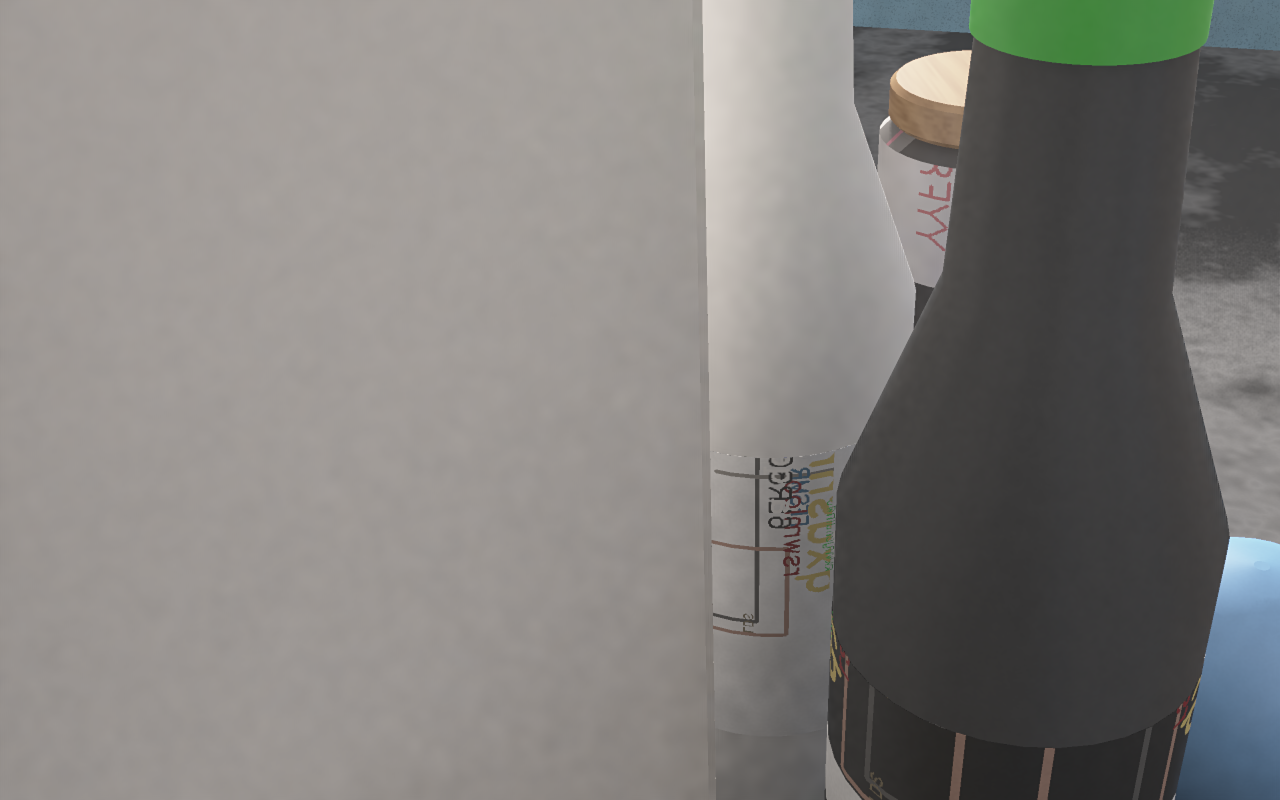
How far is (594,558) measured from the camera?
217mm

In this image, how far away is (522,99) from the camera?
17.6cm

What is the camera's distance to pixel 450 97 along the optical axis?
17.0 cm

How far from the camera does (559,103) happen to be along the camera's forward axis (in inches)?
7.07

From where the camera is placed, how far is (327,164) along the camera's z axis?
0.540 ft

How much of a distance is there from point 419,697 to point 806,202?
11.6cm

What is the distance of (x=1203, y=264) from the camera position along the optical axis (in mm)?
601

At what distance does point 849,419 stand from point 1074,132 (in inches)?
4.30

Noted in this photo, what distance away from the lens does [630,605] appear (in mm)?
226

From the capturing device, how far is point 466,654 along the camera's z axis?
0.689 feet

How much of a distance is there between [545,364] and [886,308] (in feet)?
0.332

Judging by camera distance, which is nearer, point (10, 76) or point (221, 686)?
point (10, 76)

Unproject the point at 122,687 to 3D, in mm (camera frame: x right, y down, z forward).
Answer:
(-65, 36, 178)

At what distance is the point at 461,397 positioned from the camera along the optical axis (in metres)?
0.190

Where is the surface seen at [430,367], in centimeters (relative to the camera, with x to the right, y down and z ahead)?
(-2.7, -0.4, 18.5)

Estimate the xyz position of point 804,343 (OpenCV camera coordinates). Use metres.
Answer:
(0.031, -0.011, 0.268)

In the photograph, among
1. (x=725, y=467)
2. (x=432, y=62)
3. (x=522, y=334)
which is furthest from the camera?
(x=725, y=467)

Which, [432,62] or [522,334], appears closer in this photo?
[432,62]

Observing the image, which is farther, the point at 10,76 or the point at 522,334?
the point at 522,334

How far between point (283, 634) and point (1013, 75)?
120 millimetres

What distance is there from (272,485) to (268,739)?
0.130 ft

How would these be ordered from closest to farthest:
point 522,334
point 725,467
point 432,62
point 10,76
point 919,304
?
1. point 10,76
2. point 432,62
3. point 522,334
4. point 725,467
5. point 919,304

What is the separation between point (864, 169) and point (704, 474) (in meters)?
0.078
